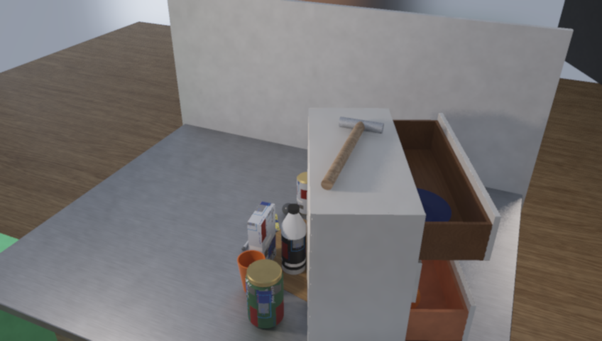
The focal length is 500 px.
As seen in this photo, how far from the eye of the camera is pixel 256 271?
1138 millimetres

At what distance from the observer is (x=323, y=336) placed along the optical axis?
1131 millimetres

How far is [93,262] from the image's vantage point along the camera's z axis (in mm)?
1378

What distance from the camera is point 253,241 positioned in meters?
1.27

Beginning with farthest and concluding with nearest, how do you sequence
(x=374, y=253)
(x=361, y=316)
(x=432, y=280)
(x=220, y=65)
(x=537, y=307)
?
(x=537, y=307), (x=220, y=65), (x=432, y=280), (x=361, y=316), (x=374, y=253)

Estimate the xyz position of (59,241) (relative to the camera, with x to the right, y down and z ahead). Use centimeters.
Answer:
(-70.0, 20.5, 145.5)

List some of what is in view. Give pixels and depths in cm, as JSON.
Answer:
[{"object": "jar", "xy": [265, 293], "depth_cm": 112.0}, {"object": "bottle", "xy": [293, 241], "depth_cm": 128.1}, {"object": "hammer", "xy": [348, 146], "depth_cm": 113.6}, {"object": "box", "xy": [263, 230], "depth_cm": 125.8}]

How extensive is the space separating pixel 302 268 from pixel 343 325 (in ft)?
0.85

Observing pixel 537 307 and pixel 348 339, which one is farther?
pixel 537 307

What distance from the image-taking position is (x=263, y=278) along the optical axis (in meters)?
1.12

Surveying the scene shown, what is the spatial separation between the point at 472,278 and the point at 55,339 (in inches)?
57.73

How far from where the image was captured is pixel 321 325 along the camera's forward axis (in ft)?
3.65

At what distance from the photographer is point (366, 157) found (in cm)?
114.4

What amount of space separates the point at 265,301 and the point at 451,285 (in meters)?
0.45

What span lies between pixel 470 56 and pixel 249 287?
0.97 m

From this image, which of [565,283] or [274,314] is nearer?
[274,314]

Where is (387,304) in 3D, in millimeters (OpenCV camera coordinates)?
(186, 288, 1078)

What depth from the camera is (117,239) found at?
1465 millimetres
